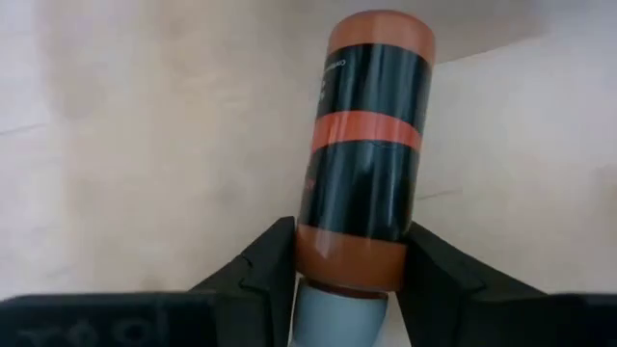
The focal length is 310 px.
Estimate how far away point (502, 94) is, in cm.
11.2
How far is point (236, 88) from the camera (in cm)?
12.2
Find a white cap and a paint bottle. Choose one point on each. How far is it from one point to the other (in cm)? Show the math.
White cap: at (337, 319), depth ≈ 7.6 cm
Paint bottle: at (354, 218), depth ≈ 7.8 cm
Offset in the image plane ≈ 2.5 cm
Depth offset = 7.8 - 7.6 = 0.2 cm
Distance = sqrt(offset in the image plane^2 + depth offset^2) = sqrt(2.5^2 + 0.2^2) = 2.5 cm
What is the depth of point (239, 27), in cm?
12.6
